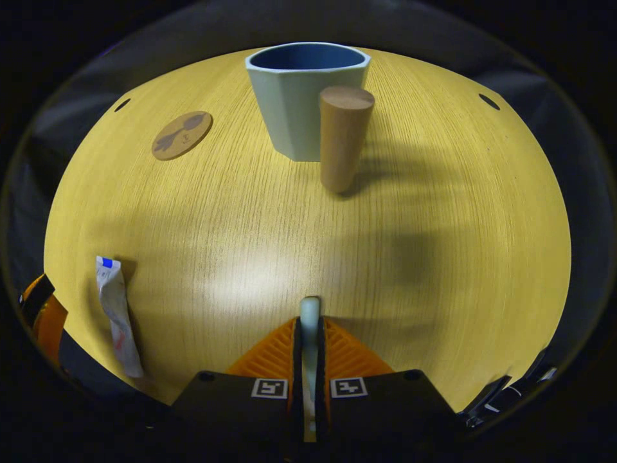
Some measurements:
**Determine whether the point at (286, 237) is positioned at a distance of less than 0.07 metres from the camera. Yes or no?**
No

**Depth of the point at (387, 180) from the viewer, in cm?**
15.5 centimetres

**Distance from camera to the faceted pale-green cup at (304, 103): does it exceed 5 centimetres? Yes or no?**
Yes

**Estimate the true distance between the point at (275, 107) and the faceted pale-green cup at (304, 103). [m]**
0.022 metres

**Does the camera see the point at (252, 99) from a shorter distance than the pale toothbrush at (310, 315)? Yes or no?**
No

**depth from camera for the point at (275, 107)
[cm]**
10.9 centimetres

